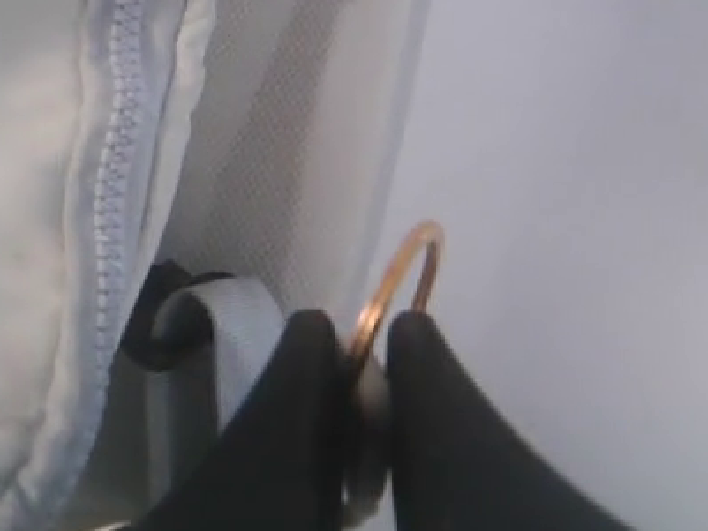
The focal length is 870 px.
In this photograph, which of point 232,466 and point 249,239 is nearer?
point 232,466

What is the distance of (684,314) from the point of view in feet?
0.979

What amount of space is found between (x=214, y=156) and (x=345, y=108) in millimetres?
42

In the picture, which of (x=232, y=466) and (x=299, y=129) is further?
(x=299, y=129)

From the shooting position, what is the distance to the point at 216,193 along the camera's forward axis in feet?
0.811

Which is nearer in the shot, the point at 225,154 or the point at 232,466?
the point at 232,466

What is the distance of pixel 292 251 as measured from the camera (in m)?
0.255

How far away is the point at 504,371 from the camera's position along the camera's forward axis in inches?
10.94

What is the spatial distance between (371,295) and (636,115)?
0.367 feet

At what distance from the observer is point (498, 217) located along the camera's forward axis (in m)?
0.277

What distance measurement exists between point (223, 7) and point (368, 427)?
174mm

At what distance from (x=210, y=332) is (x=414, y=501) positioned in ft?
0.493

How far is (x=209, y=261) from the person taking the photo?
0.248 m

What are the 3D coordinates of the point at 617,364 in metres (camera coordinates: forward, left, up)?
(0.291, -0.085, -0.032)

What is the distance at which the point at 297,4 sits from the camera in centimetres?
25.2

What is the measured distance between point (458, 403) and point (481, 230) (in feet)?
0.609

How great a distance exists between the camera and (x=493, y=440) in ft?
0.285

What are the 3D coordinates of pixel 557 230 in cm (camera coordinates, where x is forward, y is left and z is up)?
(28.3, -6.6, 1.2)

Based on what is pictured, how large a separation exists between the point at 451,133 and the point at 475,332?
0.205 ft

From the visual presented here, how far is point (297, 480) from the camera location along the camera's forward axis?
0.082m

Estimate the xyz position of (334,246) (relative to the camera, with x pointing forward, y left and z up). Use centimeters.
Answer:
(25.9, 0.6, 0.6)
